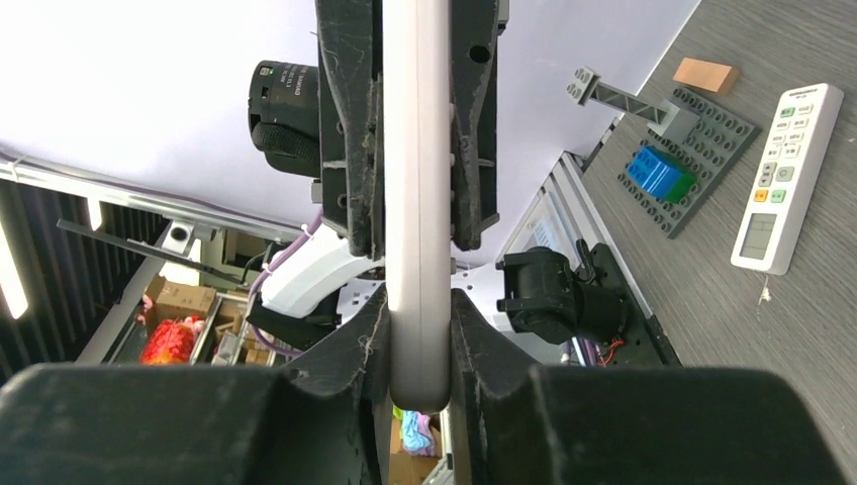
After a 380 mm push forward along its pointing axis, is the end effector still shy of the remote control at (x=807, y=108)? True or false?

false

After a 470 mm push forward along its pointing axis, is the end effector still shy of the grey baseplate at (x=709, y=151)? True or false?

false

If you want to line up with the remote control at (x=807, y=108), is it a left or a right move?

right

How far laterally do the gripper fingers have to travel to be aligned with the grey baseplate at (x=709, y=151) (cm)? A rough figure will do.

27 right

